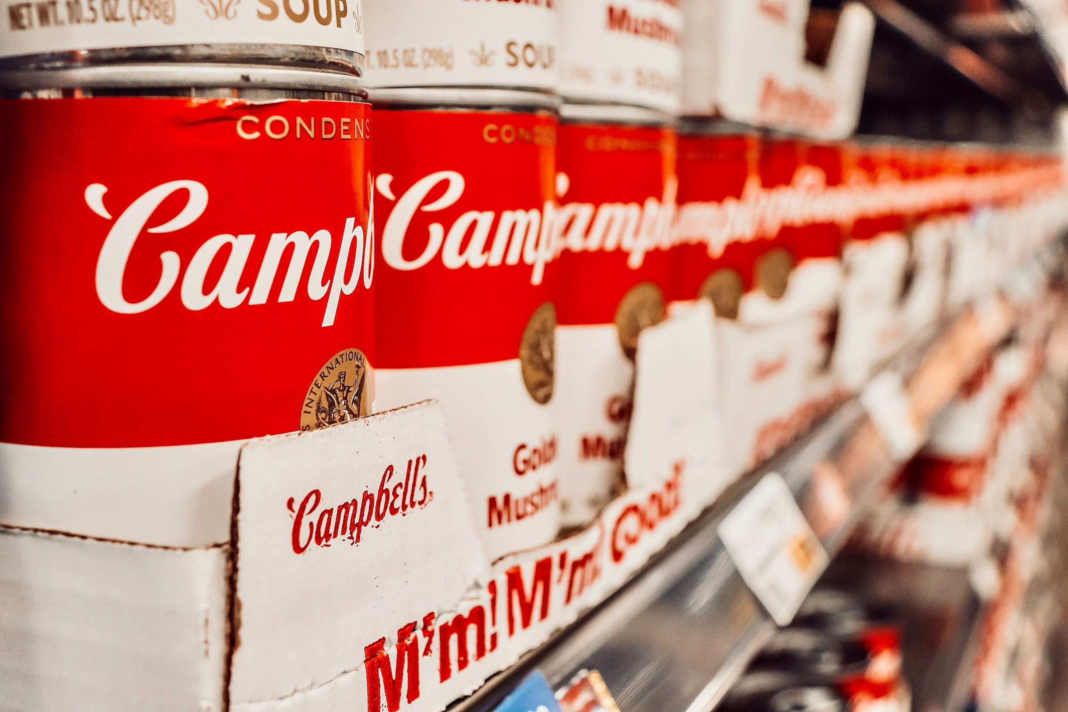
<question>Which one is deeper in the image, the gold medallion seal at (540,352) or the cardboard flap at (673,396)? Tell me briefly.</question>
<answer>I'd go with the cardboard flap.</answer>
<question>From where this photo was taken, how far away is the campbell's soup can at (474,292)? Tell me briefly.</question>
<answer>Estimated at 30.4 cm.</answer>
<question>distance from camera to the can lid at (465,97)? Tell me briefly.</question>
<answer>The depth is 29.3 cm.</answer>
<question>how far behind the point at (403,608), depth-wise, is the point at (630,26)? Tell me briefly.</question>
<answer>About 7.0 cm.</answer>
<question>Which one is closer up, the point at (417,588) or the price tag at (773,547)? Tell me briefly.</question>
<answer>The point at (417,588) is nearer.</answer>
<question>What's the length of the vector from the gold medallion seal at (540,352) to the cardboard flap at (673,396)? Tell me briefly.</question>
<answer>I'd say 7.1 cm.</answer>
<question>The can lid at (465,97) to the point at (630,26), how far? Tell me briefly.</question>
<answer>They're about 7.4 cm apart.</answer>
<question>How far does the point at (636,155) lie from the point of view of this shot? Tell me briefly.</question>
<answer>I'd say 36.2 cm.</answer>
